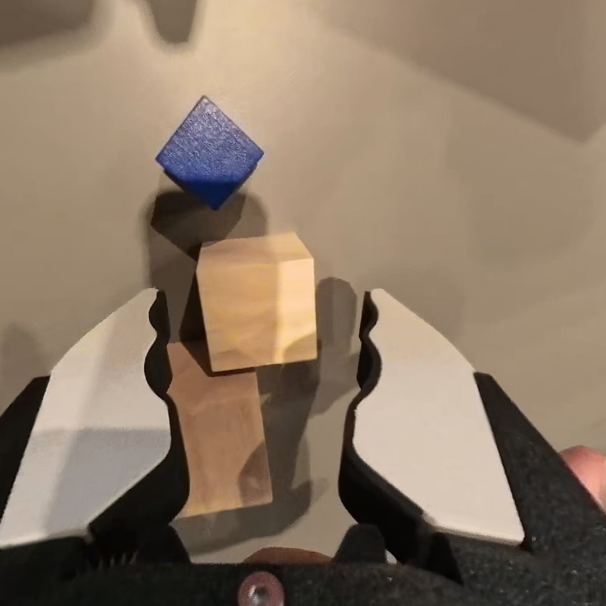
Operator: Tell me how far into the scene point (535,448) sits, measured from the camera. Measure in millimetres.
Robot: The camera is 76 mm from point (535,448).
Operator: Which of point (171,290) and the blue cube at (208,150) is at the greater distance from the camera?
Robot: That's point (171,290).
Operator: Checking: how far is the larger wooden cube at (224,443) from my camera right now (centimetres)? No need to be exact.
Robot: The camera is 14 cm from the larger wooden cube at (224,443).
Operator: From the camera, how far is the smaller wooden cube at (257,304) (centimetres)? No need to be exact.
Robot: The camera is 13 cm from the smaller wooden cube at (257,304).
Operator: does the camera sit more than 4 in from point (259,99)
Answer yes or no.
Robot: yes
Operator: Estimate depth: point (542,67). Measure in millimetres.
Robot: I'd estimate 162 mm.
